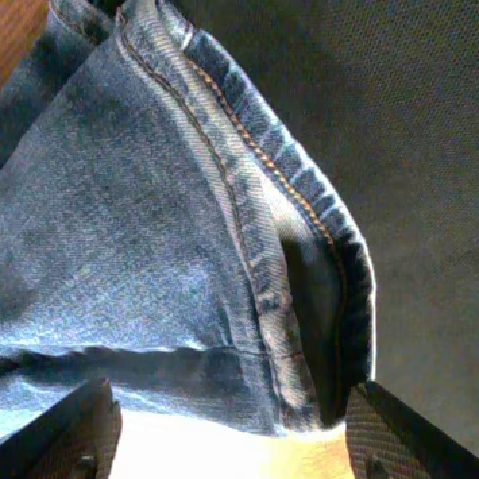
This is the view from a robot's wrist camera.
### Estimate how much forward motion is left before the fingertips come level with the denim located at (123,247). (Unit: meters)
0.051 meters more.

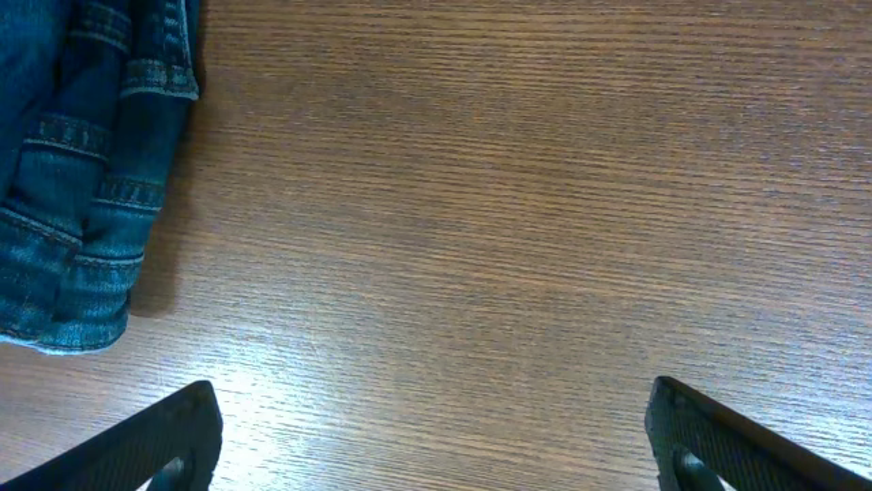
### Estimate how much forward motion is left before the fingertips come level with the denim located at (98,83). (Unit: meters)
0.098 meters more.

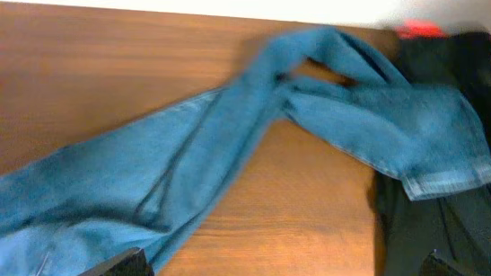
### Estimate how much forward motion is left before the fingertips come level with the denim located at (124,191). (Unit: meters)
0.280 meters more.

